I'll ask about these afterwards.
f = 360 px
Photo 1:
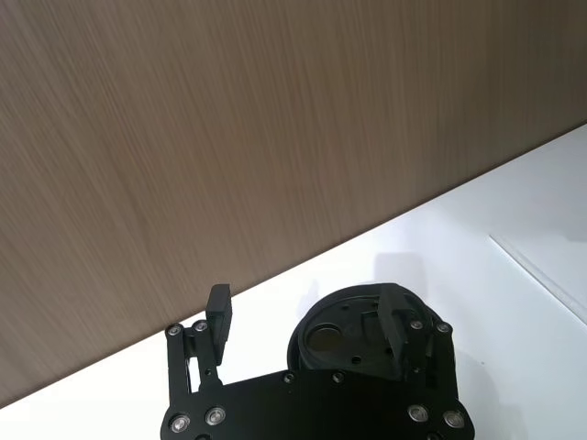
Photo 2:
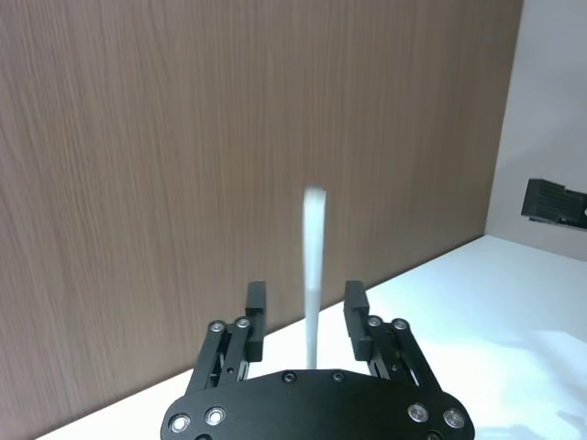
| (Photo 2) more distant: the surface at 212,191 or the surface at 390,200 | The surface at 390,200. |
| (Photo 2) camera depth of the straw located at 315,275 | 0.165m. |
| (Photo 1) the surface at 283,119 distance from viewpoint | 0.384m. |
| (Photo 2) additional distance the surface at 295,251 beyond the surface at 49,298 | 0.159m. |
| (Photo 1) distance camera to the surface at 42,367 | 0.364m. |
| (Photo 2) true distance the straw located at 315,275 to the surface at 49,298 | 0.251m. |
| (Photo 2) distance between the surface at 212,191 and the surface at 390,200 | 0.294m. |
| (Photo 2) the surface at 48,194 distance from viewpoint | 0.276m. |
